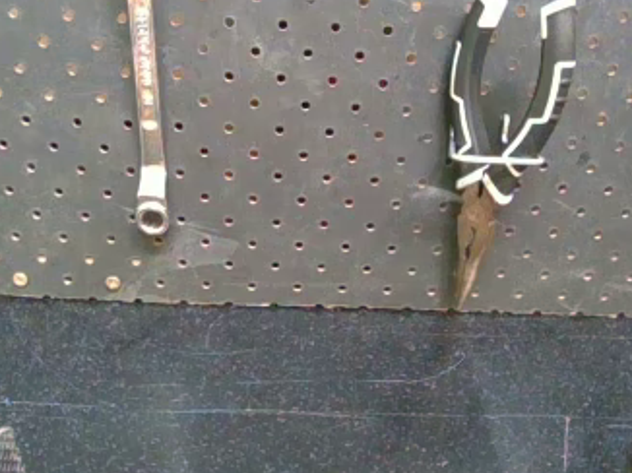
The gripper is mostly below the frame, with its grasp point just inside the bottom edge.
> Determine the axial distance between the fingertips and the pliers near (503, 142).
Around 0.249 meters forward.
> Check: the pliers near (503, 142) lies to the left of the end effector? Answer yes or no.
No.
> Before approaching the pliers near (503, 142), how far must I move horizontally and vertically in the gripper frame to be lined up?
The gripper should go 0.084 meters right and 0.032 meters down.
